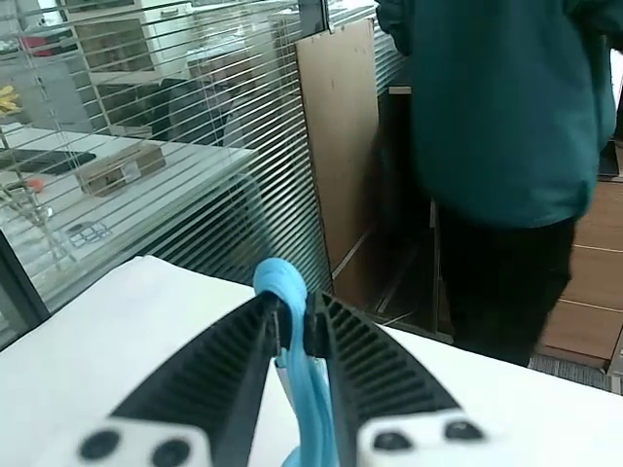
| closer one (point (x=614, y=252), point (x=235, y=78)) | point (x=235, y=78) |
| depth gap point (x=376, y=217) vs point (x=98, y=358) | 897 millimetres |
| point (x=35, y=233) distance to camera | 621 millimetres |
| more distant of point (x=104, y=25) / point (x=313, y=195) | point (x=313, y=195) |
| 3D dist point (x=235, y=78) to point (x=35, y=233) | 470 millimetres |
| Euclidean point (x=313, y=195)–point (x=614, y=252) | 790 millimetres |
